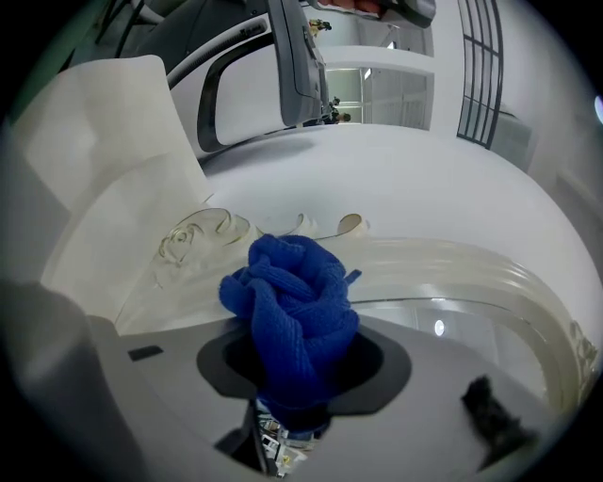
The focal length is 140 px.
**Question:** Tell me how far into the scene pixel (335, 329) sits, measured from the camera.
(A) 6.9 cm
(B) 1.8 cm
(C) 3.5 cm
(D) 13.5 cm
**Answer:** A

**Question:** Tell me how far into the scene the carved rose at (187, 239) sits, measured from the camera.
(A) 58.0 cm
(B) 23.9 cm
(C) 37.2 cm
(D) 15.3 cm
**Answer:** D

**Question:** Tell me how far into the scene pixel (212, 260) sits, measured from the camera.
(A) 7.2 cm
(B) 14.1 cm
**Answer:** B

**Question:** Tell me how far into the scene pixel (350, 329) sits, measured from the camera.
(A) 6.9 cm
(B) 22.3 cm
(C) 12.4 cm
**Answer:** A

